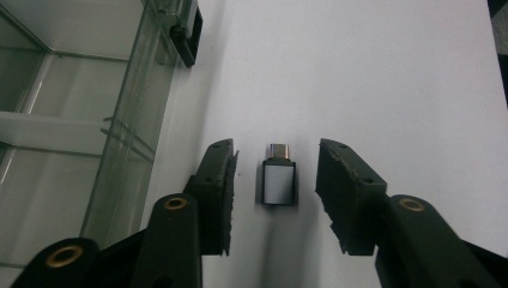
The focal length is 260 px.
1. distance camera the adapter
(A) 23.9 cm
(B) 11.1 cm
(B) 11.1 cm
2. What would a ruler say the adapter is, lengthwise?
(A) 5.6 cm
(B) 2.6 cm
(B) 2.6 cm
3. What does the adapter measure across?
1.4 cm
